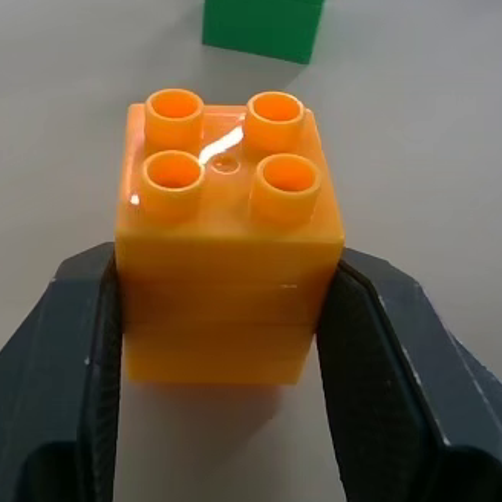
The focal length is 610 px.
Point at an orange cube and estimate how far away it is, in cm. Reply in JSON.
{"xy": [227, 233], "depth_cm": 8.5}
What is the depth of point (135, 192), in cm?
8.9
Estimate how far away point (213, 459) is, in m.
0.099
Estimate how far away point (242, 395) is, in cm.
10.6
